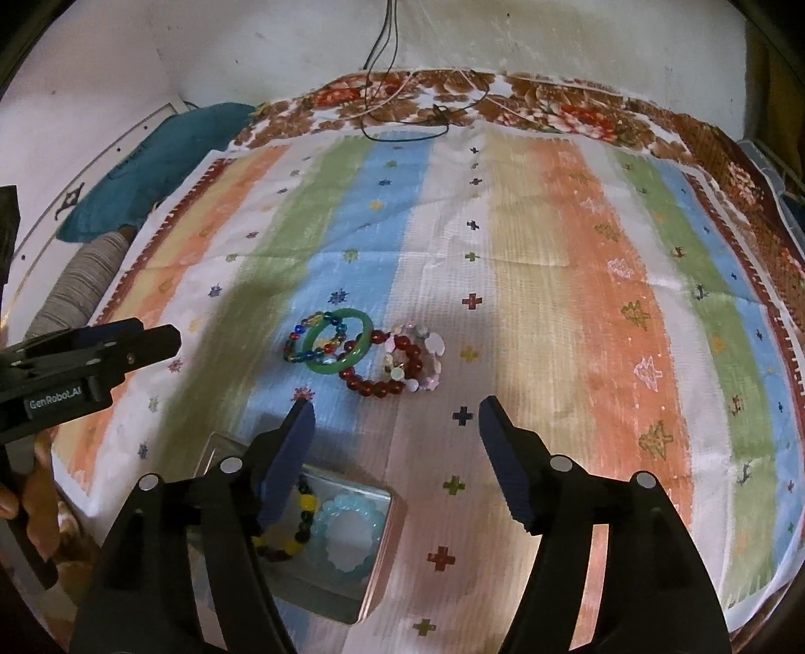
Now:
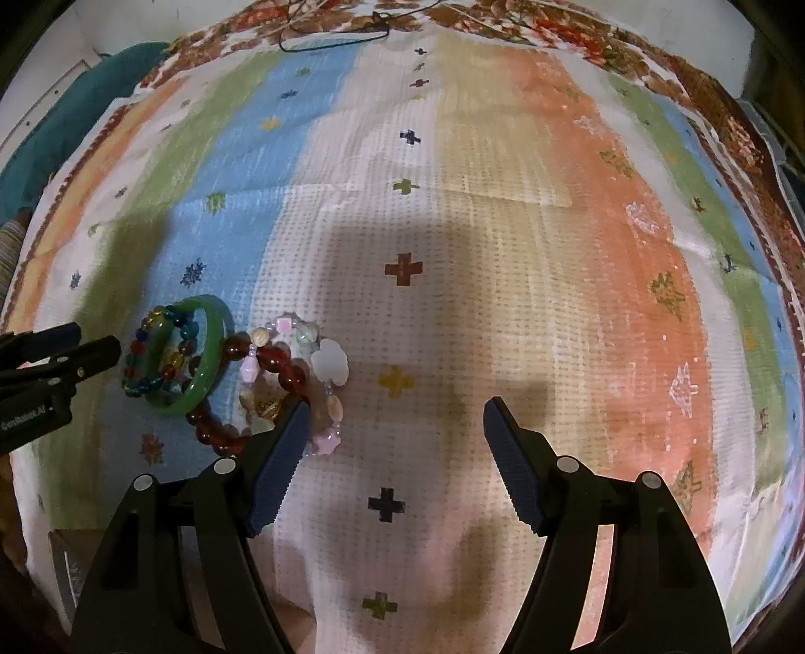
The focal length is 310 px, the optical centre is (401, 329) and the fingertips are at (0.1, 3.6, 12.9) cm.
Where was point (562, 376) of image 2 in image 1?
[558, 355]
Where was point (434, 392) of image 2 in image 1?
[489, 359]
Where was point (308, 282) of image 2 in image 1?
[420, 306]
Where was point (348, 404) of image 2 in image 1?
[444, 365]
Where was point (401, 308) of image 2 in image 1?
[471, 319]
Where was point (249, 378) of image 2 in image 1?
[391, 350]
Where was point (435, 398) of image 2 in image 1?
[489, 362]
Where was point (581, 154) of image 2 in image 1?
[580, 230]
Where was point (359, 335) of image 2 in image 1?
[450, 331]
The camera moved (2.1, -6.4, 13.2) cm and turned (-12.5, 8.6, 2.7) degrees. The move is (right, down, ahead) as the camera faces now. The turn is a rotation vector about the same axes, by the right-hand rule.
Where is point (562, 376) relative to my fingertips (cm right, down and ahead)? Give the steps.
Match in image 1: (558, 355)
Lens distortion: significant, but it mostly cancels in the depth
Without the rotation = (558, 355) rotated by (12.5, -8.6, -2.7) degrees = (504, 281)
Parallax in y = 281 - 376 = -95 px
Pixels from centre = 281 - 329 = -48 px
Depth = (focal length * move down - pixels from centre * move ahead) / parallax = (310 * (-6.4) - (-48) * 13.2) / (-95) = (-1984 - (-633.6)) / (-95) = -1350.4 / (-95) = 14.2 cm
Right of the camera ~ 8.2 cm
Down from the camera ~ 2.4 cm
Offset = (right, down, depth) - fingertips = (8.2, 2.4, 14.2) - (0.1, 3.6, 12.9) = (8.1, -1.2, 1.3) cm
Between the fingers? no
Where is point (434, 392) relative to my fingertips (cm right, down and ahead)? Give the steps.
Match in image 1: (489, 359)
Lens distortion: small
Without the rotation = (489, 359) rotated by (12.5, -8.6, -2.7) degrees = (440, 288)
Parallax in y = 288 - 392 = -104 px
Pixels from centre = 288 - 329 = -41 px
Depth = (focal length * move down - pixels from centre * move ahead) / parallax = (310 * (-6.4) - (-41) * 13.2) / (-104) = (-1984 - (-541.2)) / (-104) = -1442.8 / (-104) = 13.9 cm
Right of the camera = (x - centre x) * depth / focal length = (434 - 401) * 13.9 / 310 = 1.5 cm
Down from the camera = (y - centre y) * depth / focal length = (392 - 329) * 13.9 / 310 = 2.8 cm
Offset = (right, down, depth) - fingertips = (1.5, 2.8, 13.9) - (0.1, 3.6, 12.9) = (1.4, -0.8, 1.0) cm
Between the fingers? maybe
